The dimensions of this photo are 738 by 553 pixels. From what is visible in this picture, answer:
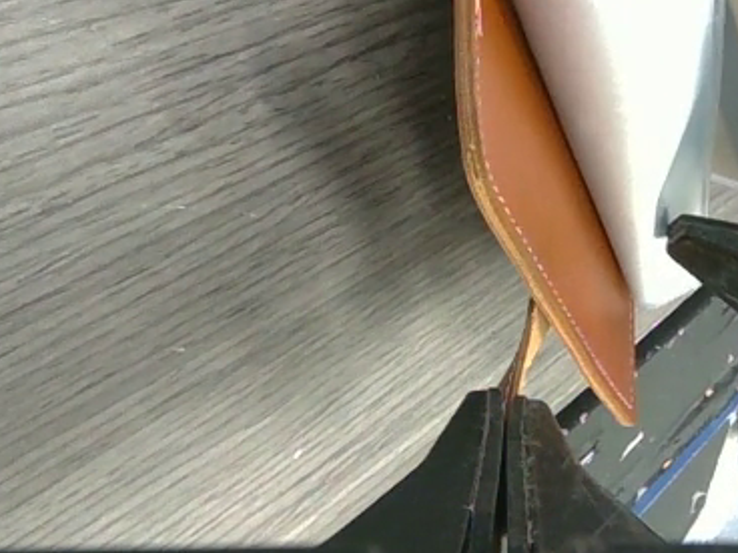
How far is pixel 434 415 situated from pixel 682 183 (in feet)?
0.264

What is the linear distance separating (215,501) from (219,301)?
0.132ft

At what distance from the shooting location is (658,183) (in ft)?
0.568

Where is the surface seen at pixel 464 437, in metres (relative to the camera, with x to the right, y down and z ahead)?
(0.013, 0.021, 0.113)

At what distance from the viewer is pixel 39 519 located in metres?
0.147

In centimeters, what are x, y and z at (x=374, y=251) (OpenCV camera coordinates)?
(0.2, -0.5, 18.1)

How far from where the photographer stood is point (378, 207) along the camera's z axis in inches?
7.05

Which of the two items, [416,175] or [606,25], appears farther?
[416,175]

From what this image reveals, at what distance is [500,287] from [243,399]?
7.5 cm

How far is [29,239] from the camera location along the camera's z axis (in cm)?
13.5

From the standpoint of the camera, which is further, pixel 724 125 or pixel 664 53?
pixel 724 125

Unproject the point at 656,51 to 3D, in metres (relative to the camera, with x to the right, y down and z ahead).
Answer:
(0.053, -0.041, 0.153)

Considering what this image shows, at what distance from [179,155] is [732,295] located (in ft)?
0.388

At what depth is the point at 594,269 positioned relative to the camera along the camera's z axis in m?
0.175

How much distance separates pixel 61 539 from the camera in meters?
0.151

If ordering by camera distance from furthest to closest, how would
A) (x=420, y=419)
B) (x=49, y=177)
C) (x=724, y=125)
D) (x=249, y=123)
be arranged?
(x=420, y=419), (x=724, y=125), (x=249, y=123), (x=49, y=177)

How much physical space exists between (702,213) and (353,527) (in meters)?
0.135

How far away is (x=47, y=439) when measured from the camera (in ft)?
0.475

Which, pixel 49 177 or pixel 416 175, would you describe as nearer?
pixel 49 177

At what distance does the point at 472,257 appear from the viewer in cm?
20.3

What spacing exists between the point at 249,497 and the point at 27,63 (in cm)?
9.1

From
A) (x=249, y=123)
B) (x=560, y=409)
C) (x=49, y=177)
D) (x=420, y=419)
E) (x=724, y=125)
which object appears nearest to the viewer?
(x=49, y=177)

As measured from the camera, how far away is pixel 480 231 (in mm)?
203
